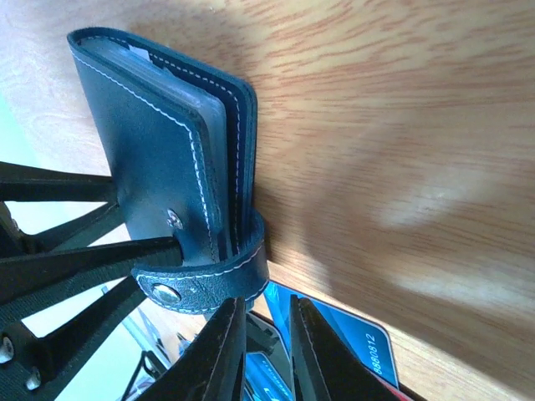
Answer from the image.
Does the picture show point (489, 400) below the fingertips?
Yes.
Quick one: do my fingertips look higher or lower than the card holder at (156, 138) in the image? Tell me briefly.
The fingertips are lower in the image.
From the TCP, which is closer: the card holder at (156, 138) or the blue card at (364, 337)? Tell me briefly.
The nearer one: the blue card.
